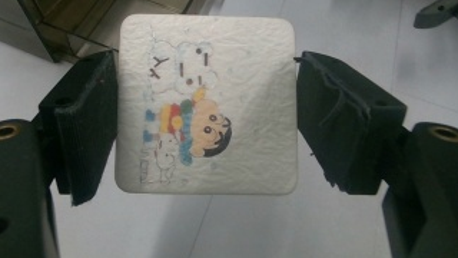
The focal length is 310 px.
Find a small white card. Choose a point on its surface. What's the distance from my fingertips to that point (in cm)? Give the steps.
Where the fingertips would meet: at (199, 89), depth ≈ 10.8 cm
Small white card: at (208, 136), depth ≈ 9.6 cm
Ahead = object depth - fingertip depth = 9.6 - 10.8 = -1.2 cm
Right of the fingertips ≈ 0.2 cm
Down from the fingertips ≈ 1.5 cm
Total distance = sqrt(ahead^2 + right^2 + down^2) = sqrt((-1.2)^2 + 0.2^2 + 1.5^2) = 1.9 cm
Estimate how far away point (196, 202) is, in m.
0.179
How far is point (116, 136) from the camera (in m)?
0.097
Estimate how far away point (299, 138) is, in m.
0.200
